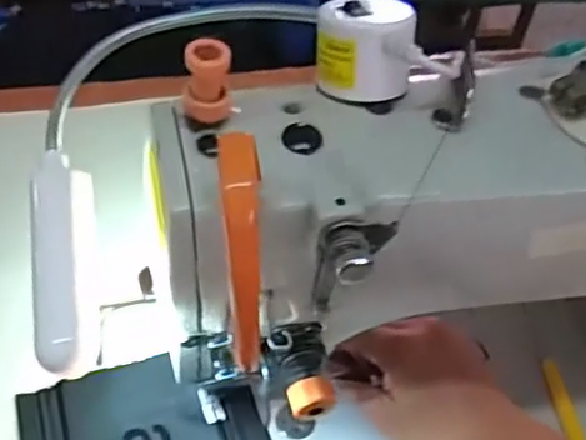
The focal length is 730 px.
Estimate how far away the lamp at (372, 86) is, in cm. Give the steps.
Edge pixels: (33, 342), (472, 53)
Actual size ≈ 21.9 cm
Apparent size = √((472 - 33)² + (342 - 53)²) = 526 px
Depth = focal length × actual size / apparent size = 730 × 21.9 / 526 = 30.4 cm
